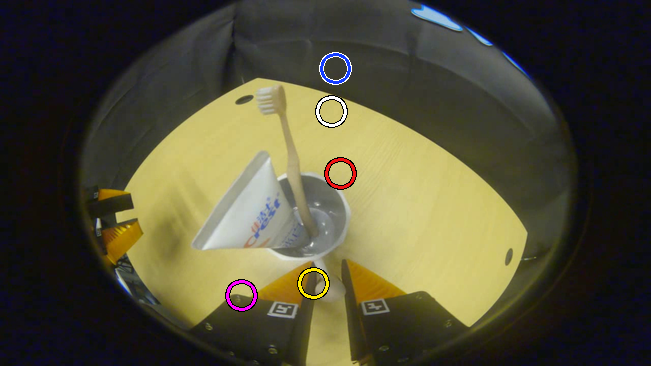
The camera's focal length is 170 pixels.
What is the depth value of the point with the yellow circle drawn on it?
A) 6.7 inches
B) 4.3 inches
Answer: B) 4.3 inches
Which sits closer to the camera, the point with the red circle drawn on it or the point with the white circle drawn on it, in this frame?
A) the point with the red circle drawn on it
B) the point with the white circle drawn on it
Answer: A) the point with the red circle drawn on it
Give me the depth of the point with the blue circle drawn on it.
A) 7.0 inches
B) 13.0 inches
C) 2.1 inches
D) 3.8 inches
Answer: B) 13.0 inches
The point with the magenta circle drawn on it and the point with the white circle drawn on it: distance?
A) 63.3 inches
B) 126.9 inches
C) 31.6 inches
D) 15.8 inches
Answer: D) 15.8 inches
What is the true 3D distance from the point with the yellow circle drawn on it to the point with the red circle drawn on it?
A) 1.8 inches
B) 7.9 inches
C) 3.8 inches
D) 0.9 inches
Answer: B) 7.9 inches
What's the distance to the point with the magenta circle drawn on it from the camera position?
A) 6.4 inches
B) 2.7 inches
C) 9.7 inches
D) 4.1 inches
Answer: B) 2.7 inches
